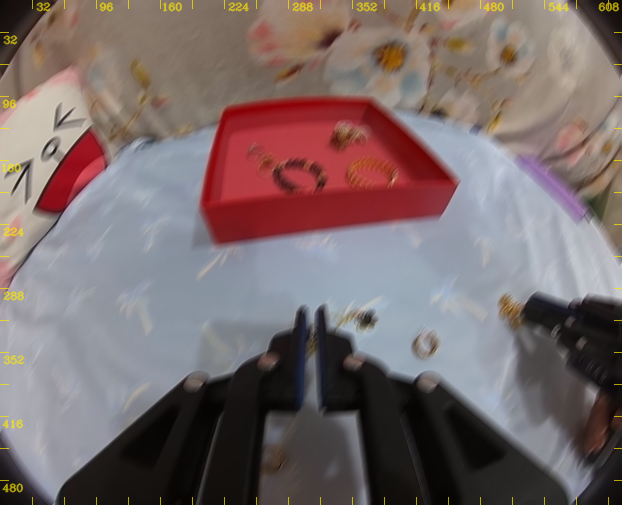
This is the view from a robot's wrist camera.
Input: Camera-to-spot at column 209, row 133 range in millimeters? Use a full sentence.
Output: Looking through the camera, the spot at column 209, row 133 is about 378 millimetres away.
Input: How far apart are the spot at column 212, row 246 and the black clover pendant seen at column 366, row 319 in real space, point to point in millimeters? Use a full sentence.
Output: The vector from the spot at column 212, row 246 to the black clover pendant seen at column 366, row 319 has a length of 147 millimetres.
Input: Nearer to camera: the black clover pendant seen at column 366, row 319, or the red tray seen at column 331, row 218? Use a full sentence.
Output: Of the black clover pendant seen at column 366, row 319 and the red tray seen at column 331, row 218, the camera is closer to the black clover pendant.
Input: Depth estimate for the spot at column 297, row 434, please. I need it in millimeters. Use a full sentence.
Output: From the viewpoint of this photo, the spot at column 297, row 434 is 106 millimetres away.
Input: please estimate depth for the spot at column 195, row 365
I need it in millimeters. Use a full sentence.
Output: The image puts the spot at column 195, row 365 at a depth of 131 millimetres.
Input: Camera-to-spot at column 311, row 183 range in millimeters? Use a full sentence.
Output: The distance from the camera to the spot at column 311, row 183 comes out to 260 millimetres.
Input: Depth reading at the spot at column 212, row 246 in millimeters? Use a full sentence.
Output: From where the picture was taken, the spot at column 212, row 246 is about 205 millimetres away.
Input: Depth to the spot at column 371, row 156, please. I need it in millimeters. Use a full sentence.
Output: Looking through the camera, the spot at column 371, row 156 is about 305 millimetres away.
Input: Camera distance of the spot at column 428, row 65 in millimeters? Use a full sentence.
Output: By my estimate, the spot at column 428, row 65 is 330 millimetres from the camera.
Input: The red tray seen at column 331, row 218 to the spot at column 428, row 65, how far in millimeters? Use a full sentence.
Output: The direct distance between the red tray seen at column 331, row 218 and the spot at column 428, row 65 works out to 435 millimetres.
